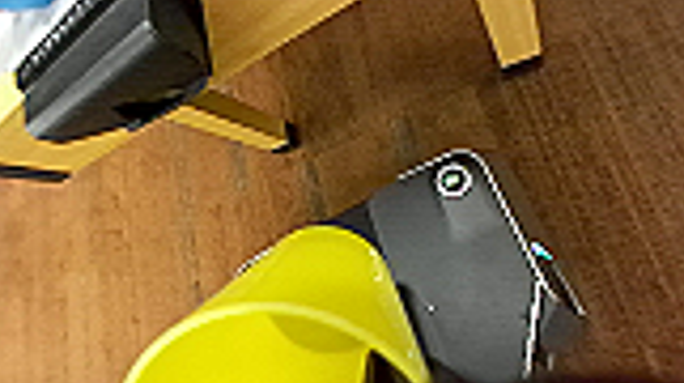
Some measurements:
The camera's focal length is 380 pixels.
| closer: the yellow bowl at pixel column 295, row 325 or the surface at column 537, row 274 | The yellow bowl at pixel column 295, row 325 |
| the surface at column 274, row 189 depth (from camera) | 1.268 m |
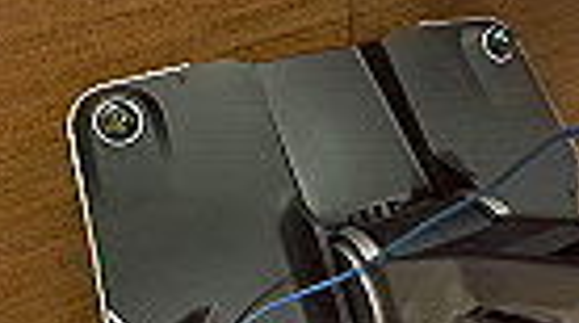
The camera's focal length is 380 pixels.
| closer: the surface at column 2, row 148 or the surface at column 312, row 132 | The surface at column 312, row 132 |
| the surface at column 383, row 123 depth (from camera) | 0.532 m |
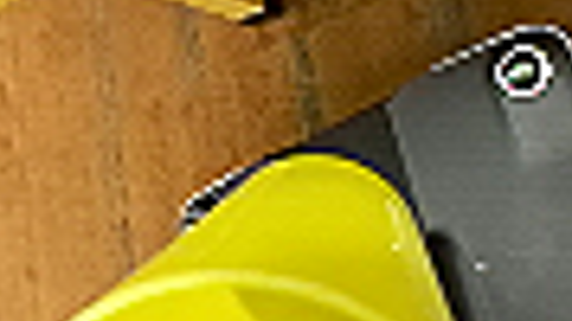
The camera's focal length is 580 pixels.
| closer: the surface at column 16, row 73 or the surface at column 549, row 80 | The surface at column 549, row 80 |
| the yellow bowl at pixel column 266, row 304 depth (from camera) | 0.166 m |
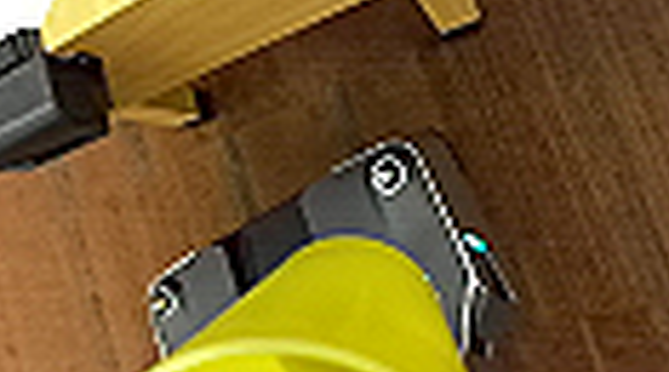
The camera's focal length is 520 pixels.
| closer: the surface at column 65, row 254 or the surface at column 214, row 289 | The surface at column 214, row 289 |
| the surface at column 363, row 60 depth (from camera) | 1.152 m |
